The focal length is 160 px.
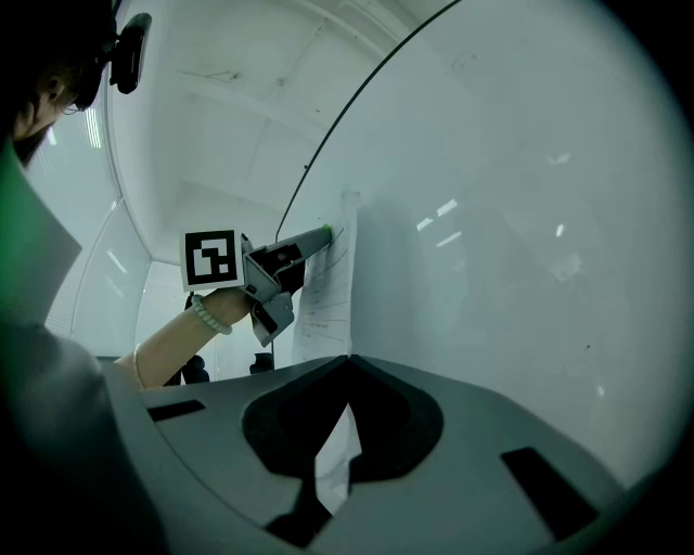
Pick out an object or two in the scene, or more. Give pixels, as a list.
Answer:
- paper (337, 456)
- sheet (328, 287)

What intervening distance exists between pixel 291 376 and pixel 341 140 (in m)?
0.397

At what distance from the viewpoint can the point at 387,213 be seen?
0.154 m

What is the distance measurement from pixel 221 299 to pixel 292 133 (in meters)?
2.515

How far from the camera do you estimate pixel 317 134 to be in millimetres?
1773

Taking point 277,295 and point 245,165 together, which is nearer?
point 277,295

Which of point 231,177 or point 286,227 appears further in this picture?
point 231,177

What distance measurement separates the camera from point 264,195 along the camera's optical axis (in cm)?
258.4

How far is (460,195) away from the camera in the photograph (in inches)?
3.76

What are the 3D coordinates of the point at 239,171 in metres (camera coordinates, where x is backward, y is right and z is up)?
(-2.025, -1.708, 1.615)

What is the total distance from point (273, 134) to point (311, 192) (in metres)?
2.275

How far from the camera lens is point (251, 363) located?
197.2cm

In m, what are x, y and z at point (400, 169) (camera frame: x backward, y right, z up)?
(-0.146, 0.053, 0.107)

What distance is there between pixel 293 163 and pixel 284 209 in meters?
1.040

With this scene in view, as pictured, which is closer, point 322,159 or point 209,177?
point 322,159

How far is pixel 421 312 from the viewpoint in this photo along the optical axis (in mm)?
111

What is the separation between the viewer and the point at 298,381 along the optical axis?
7.1 centimetres

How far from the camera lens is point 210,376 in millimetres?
1603
